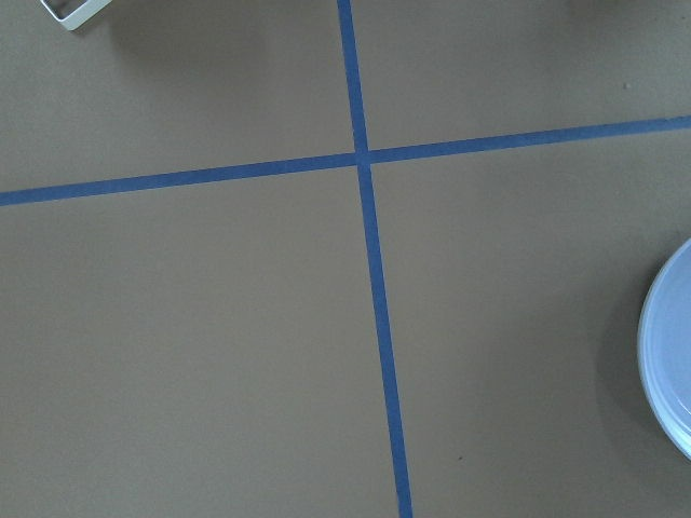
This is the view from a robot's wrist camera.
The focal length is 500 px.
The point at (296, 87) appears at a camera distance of 0.373 m.
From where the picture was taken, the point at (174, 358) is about 0.366 m away.
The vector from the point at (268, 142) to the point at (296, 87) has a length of 0.046 m.
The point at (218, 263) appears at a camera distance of 0.368 m.
